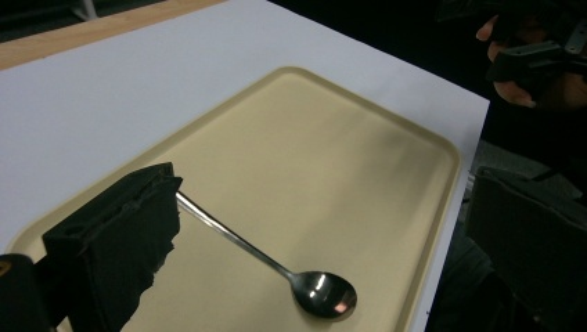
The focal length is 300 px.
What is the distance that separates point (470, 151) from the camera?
0.390 m

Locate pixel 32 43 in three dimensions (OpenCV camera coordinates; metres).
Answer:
(-0.350, -0.165, 0.400)

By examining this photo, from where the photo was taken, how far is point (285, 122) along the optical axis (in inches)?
14.24

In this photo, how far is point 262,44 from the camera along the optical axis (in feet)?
1.589

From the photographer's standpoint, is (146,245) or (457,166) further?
(457,166)

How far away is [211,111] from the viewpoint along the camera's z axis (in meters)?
0.336

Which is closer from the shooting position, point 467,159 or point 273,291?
point 273,291

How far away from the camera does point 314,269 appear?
244mm

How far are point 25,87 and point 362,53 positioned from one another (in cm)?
47.4

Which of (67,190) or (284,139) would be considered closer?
(67,190)

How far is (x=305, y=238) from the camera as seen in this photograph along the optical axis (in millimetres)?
262

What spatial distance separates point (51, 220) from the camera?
22.8 centimetres

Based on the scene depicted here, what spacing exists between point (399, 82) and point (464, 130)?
0.414 feet

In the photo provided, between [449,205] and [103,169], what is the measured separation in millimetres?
339

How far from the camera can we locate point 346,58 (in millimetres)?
504

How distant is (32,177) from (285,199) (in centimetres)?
21.9

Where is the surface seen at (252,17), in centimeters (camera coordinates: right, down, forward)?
(-7.5, -27.4, 55.0)
